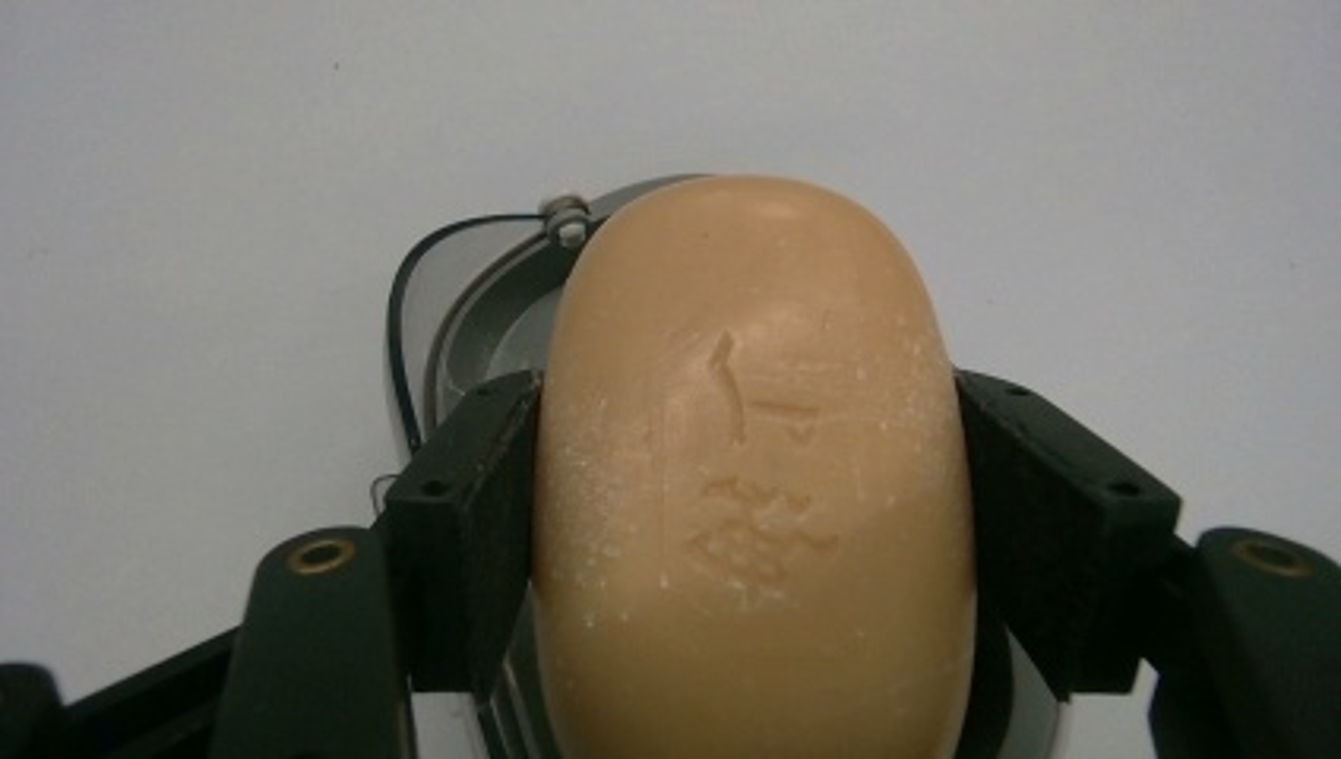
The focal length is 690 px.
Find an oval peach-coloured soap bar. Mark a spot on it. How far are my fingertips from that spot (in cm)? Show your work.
Where the fingertips would meet: pixel (729, 425), depth ~ 11.4 cm
Oval peach-coloured soap bar: pixel (757, 596), depth ~ 7.0 cm
Forward = object depth - fingertip depth = 7.0 - 11.4 = -4.4 cm
Right of the fingertips ~ -0.1 cm
Down from the fingertips ~ 1.5 cm
Total distance = sqrt(forward**2 + right**2 + down**2) = sqrt((-4.4)**2 + (-0.1)**2 + 1.5**2) = 4.6 cm
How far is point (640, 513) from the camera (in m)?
0.073
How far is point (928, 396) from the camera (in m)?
0.081
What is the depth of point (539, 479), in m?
0.084
